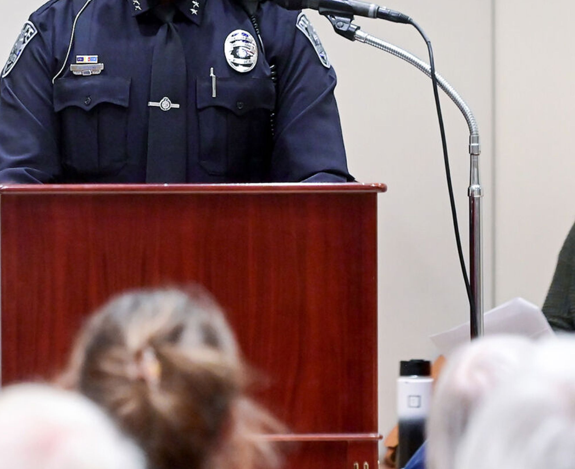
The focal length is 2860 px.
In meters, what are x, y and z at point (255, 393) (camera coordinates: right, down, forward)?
(-0.05, 0.26, 4.73)

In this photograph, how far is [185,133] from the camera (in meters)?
6.37

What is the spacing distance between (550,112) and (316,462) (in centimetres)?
467

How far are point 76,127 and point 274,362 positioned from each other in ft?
5.41

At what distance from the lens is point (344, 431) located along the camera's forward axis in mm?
4744

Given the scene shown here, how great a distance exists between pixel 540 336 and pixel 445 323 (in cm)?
260

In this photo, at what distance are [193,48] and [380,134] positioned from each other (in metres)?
2.91

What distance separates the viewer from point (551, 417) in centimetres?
226

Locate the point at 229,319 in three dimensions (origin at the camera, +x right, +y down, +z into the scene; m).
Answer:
(-0.10, 0.14, 4.73)

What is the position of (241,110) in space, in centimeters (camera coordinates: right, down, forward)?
(-10, -28, 638)

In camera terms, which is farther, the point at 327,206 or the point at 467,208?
the point at 467,208

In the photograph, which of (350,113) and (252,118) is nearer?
(252,118)

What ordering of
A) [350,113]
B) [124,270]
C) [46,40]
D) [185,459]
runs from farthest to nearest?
[350,113] > [46,40] > [124,270] > [185,459]

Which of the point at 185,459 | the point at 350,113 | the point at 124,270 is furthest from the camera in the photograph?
the point at 350,113

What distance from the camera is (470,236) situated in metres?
6.28

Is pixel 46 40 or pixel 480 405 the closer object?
pixel 480 405

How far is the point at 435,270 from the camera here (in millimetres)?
9397

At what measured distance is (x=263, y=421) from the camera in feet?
14.6

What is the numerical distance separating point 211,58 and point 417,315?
10.1 feet

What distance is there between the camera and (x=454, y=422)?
2869 mm

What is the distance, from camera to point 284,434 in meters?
4.70

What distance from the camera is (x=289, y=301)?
474 centimetres

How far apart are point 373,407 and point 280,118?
1735 mm
